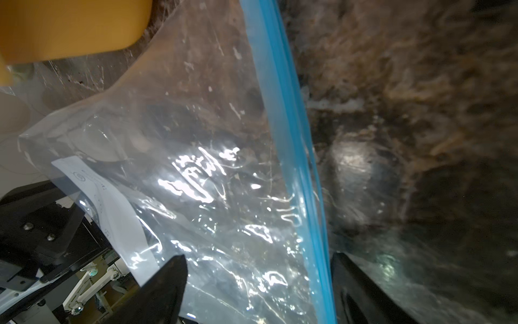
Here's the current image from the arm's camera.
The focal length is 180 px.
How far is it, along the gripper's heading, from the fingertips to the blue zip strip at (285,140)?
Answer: 1.0 in
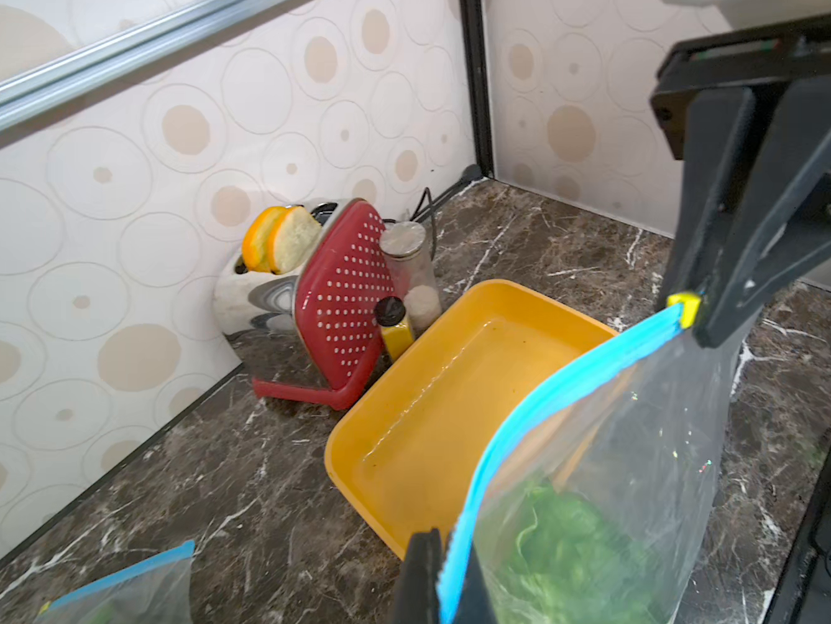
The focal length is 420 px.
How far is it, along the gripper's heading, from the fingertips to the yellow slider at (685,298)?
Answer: 2.8 in
